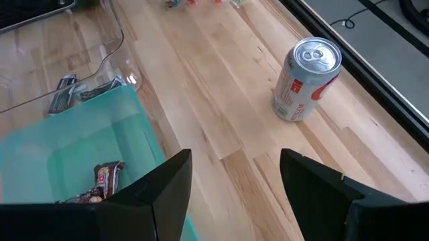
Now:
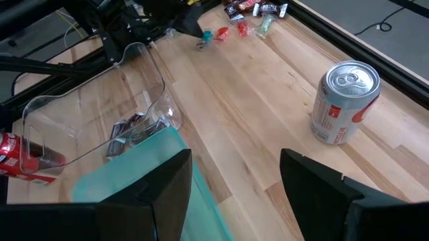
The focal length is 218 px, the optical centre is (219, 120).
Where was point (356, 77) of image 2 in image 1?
[321, 54]
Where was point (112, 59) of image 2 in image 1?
[62, 2]
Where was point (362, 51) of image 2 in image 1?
[327, 34]
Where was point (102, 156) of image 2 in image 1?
[44, 112]
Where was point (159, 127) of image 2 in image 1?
[114, 86]
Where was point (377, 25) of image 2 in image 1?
[343, 21]
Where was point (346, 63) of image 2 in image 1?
[314, 40]
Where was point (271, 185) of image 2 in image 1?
[227, 155]
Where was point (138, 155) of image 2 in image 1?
[87, 113]
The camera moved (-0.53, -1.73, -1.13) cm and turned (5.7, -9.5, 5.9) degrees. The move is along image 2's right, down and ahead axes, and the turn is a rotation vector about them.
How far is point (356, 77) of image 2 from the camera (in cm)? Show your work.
Match in image 1: (321, 54)
Lens distortion: small
Corrected for the turn = (321, 54) rotated by (-5.7, 9.5, -5.9) degrees = (358, 59)
Parallax in y = 59 - 77 = -18 px
Pixels from centre = 59 - 120 = -61 px
Depth = (focal length · move down - pixels from centre · move ahead) / parallax = (218 · (-1.73) - (-61) · (-1.13)) / (-18) = (-377.14 - 68.93) / (-18) = -446.07 / (-18) = 24.8 cm
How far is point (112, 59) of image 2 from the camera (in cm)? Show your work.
Match in image 1: (62, 2)
Lens distortion: small
Corrected for the turn = (62, 2) rotated by (-5.7, 9.5, -5.9) degrees = (108, 51)
Parallax in y = 51 - 59 = -8 px, too small to triangulate
Depth by eye ≈ 54.9 cm
